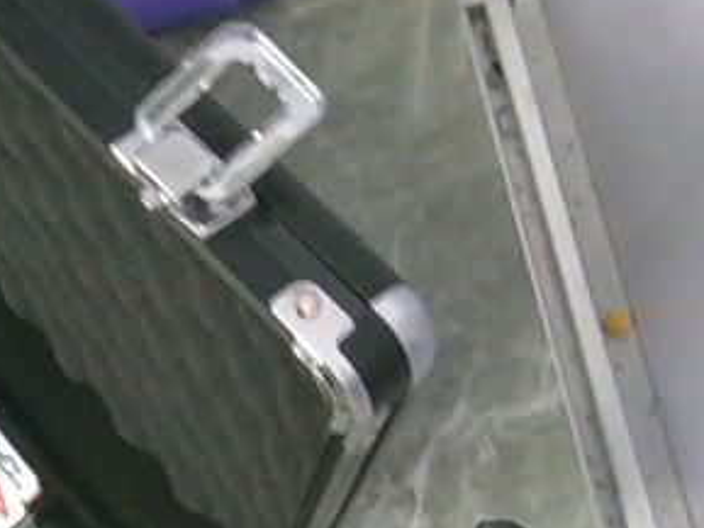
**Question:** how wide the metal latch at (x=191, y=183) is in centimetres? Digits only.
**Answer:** 2.6

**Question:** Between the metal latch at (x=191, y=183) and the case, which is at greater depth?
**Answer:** case

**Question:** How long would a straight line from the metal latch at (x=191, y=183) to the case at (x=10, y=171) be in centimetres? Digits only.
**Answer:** 14.1

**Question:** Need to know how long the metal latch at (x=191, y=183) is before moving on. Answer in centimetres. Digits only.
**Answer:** 3.9

